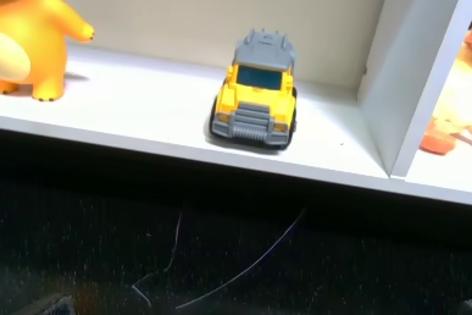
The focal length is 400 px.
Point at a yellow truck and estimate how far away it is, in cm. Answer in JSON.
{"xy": [255, 104], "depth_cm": 26.9}
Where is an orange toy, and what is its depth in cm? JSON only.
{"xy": [22, 20], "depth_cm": 28.4}
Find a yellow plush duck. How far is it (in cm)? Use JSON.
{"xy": [461, 111], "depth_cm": 33.3}
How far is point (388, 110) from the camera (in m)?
0.32
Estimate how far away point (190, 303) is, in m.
0.29
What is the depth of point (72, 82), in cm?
35.9
